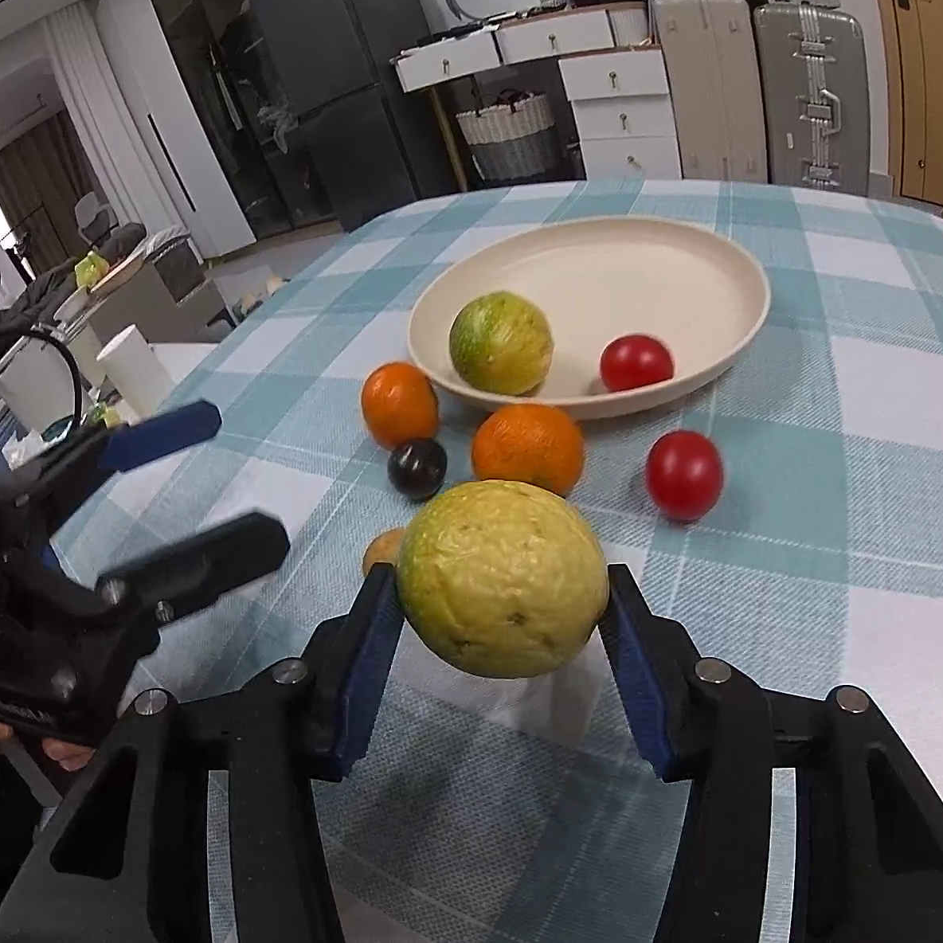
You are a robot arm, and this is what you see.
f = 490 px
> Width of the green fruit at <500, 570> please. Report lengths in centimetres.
4.6 centimetres
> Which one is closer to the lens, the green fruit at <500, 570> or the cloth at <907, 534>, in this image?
the green fruit
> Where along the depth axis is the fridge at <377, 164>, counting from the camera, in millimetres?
1756 millimetres
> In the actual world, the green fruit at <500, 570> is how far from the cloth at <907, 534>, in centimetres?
15.6 centimetres
